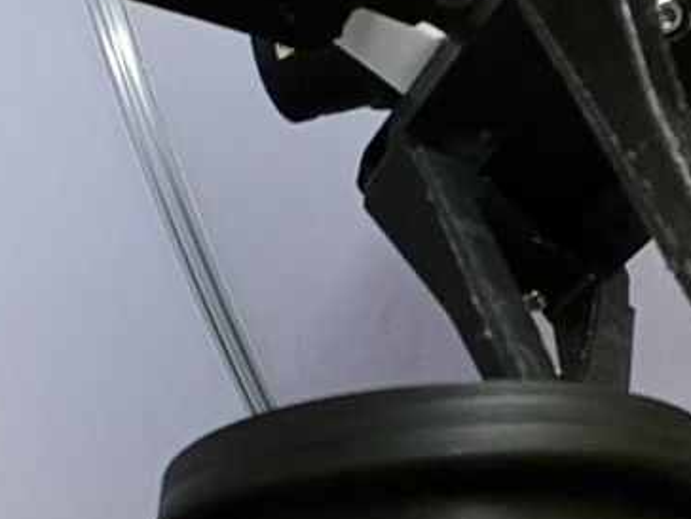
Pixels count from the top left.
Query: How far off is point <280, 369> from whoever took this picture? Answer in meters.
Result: 0.815
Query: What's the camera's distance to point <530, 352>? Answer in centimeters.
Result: 9.8
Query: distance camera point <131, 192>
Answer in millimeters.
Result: 753
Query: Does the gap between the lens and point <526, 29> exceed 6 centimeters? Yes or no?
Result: Yes
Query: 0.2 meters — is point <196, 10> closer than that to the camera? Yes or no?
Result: Yes
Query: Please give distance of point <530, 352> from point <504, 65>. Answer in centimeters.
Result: 5.9
